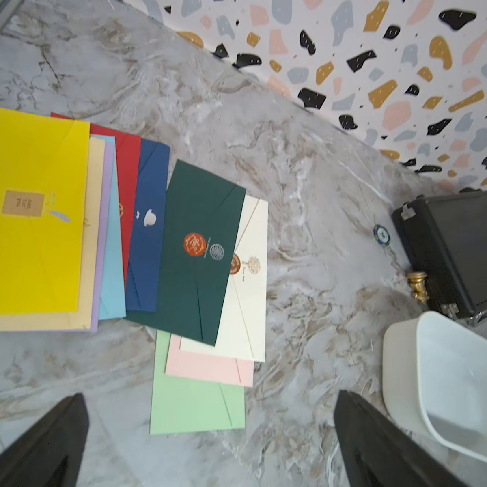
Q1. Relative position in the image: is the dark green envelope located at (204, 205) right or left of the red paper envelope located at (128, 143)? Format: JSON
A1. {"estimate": "right"}

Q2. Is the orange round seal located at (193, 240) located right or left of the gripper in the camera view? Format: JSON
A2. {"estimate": "left"}

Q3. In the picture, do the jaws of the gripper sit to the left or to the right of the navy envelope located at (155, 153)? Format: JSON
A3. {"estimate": "right"}

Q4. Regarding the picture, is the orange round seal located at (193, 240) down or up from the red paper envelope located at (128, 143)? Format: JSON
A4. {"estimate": "down"}

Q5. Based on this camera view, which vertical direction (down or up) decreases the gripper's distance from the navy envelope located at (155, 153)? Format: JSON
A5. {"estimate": "up"}

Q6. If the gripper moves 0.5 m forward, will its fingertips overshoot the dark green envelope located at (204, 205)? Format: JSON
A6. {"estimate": true}

